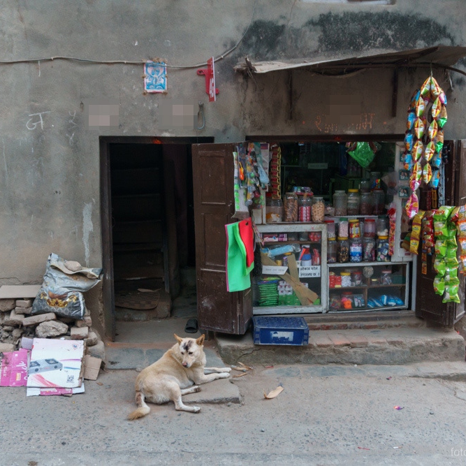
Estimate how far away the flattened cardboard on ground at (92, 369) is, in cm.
580.1
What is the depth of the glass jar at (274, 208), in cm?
689.5
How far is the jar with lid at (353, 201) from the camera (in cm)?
723.0
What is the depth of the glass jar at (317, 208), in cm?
696.5
